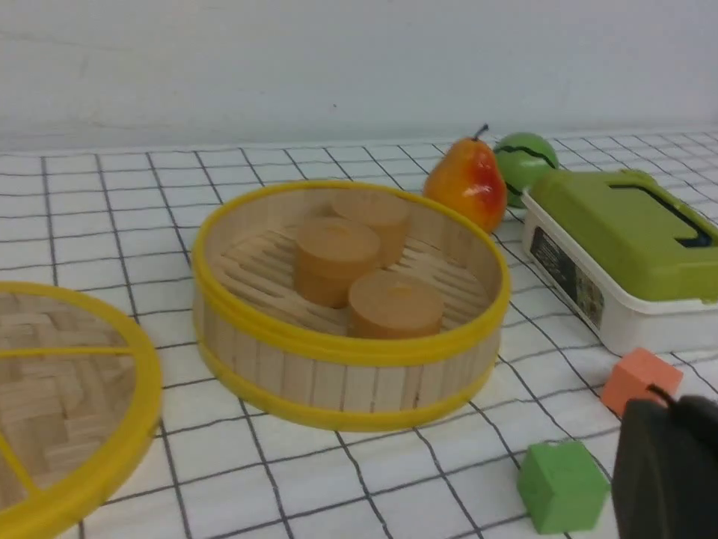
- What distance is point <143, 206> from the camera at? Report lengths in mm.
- I'd estimate 612 mm.
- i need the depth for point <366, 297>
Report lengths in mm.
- Somewhere near 422 mm.
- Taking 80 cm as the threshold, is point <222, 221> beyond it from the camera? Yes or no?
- No.
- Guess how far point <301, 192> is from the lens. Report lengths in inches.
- 21.1 in from the camera.
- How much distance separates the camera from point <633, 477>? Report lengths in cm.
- Depth: 10.3 cm.
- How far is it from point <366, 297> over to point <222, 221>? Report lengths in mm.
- Somewhere around 128 mm.
